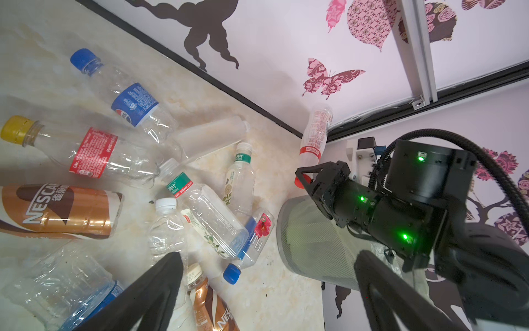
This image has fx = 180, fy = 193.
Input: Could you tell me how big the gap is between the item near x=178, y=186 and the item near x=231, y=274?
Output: 16.5 cm
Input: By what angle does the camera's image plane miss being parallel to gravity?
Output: 42°
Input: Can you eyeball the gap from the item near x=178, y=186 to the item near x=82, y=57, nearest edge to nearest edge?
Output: 19.4 cm
